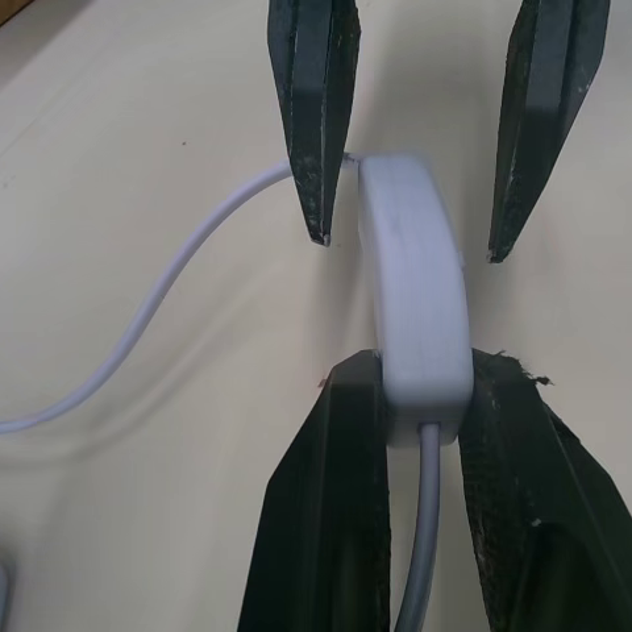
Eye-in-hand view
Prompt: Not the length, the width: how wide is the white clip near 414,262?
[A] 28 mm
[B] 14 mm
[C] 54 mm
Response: B

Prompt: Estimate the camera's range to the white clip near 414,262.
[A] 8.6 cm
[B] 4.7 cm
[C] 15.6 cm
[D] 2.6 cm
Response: A

